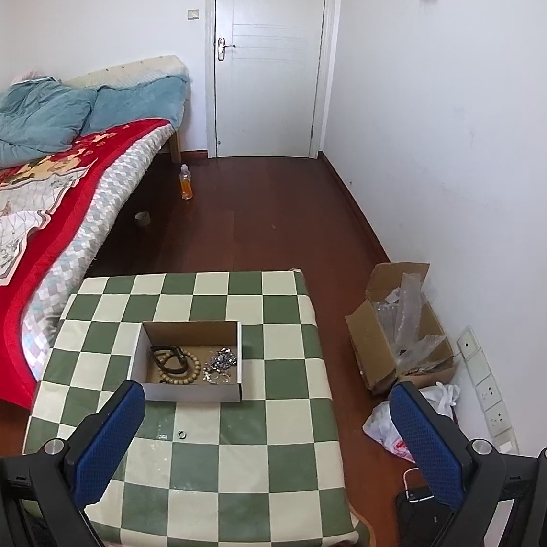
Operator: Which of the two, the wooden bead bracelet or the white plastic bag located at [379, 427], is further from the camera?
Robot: The white plastic bag.
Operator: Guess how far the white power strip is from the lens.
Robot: Around 0.587 m.
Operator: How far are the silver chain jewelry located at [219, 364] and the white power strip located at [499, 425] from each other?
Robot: Around 0.794 m.
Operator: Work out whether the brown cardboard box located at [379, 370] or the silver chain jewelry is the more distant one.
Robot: The brown cardboard box.
